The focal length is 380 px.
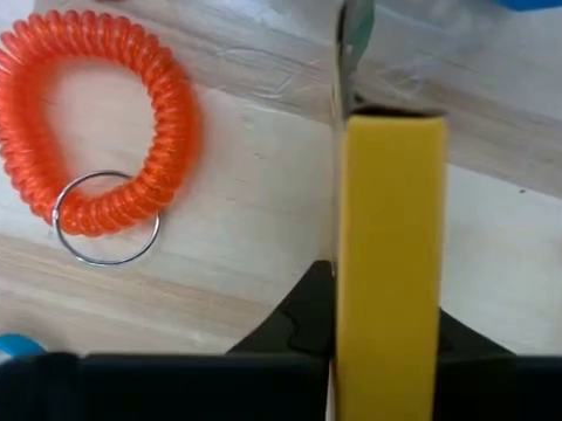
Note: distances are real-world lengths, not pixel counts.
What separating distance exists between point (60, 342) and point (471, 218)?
0.125 metres

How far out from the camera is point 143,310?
114 millimetres

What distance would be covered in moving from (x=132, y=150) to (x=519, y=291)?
0.393 ft

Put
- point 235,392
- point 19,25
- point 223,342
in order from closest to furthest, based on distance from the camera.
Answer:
point 235,392 < point 19,25 < point 223,342

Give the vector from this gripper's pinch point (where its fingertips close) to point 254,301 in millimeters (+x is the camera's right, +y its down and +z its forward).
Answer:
(-27, 8, 5)

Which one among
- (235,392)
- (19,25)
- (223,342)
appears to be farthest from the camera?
(223,342)

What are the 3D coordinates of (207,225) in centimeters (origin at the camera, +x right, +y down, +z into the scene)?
(-2.0, 0.4, 10.8)

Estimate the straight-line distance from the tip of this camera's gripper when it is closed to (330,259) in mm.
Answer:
7

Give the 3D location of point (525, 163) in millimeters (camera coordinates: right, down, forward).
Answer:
(70, -14, 103)

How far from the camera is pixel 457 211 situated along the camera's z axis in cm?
10.6

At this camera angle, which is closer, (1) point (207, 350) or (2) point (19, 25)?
(2) point (19, 25)

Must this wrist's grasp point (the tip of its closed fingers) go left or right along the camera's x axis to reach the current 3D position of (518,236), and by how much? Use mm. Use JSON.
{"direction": "right", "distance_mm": 51}

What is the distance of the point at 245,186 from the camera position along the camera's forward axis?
0.106 meters

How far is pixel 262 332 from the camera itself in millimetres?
65

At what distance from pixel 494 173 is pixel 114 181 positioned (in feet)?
0.346

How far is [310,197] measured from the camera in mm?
106

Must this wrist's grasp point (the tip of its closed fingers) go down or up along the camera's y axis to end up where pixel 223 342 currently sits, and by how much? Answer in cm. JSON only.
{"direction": "down", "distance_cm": 2.0}

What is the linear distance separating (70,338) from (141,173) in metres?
0.056

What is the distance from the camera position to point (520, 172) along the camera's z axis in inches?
4.09

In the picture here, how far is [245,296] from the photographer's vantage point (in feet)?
0.368

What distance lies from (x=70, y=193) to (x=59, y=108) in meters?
0.022

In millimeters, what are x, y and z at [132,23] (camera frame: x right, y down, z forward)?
(-37, -46, 98)

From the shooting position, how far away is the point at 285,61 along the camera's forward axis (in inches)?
3.90

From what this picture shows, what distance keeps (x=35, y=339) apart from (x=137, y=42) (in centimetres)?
8.9

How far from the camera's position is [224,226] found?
4.26 inches

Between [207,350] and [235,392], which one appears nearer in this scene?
[235,392]
